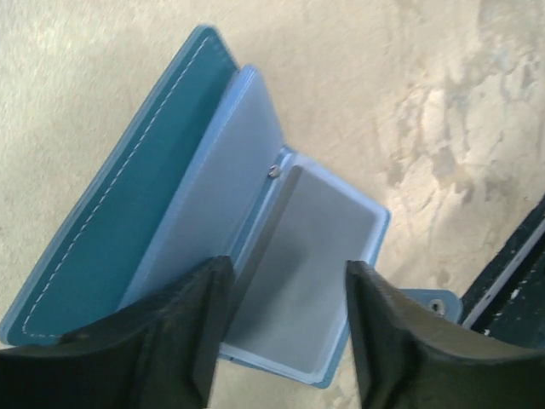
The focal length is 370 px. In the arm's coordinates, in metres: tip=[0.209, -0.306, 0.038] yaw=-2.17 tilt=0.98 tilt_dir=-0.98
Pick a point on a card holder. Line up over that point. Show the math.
Card holder: at (254, 206)
Where the gripper would land: (265, 261)
Error right in the picture ≈ -0.006 m
Error up in the picture ≈ 0.025 m
Picture right, in the arm's axes = (cos(yaw), sin(yaw)) = (cos(-2.17), sin(-2.17)) = (-0.564, -0.826)
Picture up, in the arm's axes = (-sin(yaw), cos(yaw)) = (0.826, -0.564)
Move = error right · picture right + error up · picture up = -0.006 · (-0.564, -0.826) + 0.025 · (0.826, -0.564) = (0.024, -0.009) m
New position = tip + move = (0.209, -0.306) + (0.024, -0.009) = (0.233, -0.315) m
Length of the move = √(0.024² + (-0.009)²) = 0.026 m
Lined up to begin with (within 0.02 m)? 0.026 ≥ 0.02, so no
